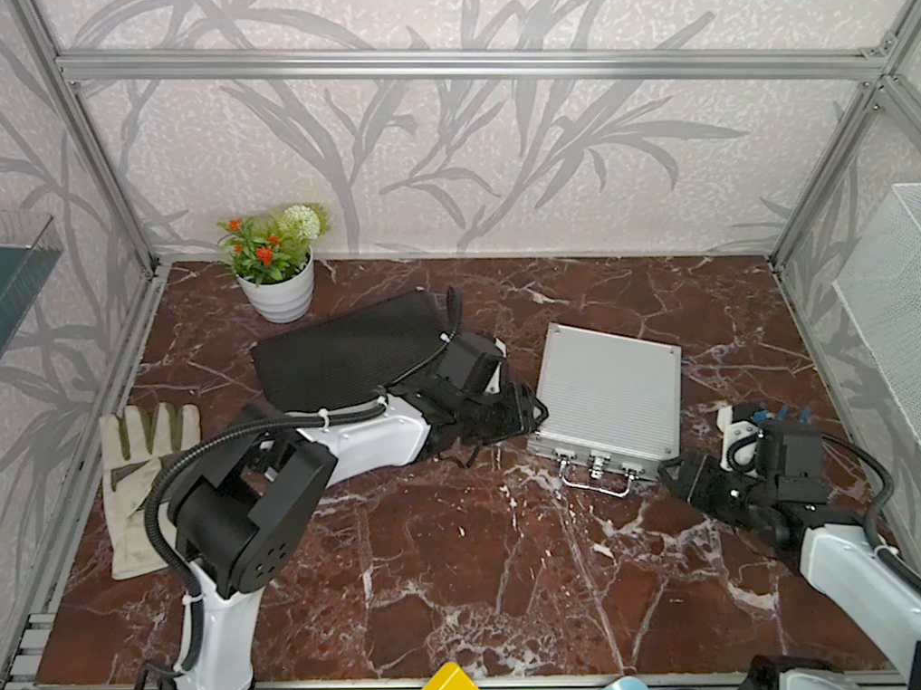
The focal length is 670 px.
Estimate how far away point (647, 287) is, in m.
1.186
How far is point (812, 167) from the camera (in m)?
1.129
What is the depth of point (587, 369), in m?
0.995
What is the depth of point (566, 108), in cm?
104.3
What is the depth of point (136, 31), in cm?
93.8
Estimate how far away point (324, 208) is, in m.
1.182
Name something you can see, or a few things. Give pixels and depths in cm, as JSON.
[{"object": "potted plant white pot", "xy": [271, 253], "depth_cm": 102.9}]
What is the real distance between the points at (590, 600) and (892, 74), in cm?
85.0
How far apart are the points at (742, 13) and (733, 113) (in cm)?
16.6
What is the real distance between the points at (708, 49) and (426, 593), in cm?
85.6
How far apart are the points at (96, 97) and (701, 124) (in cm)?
94.2
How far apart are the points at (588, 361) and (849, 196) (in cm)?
52.0
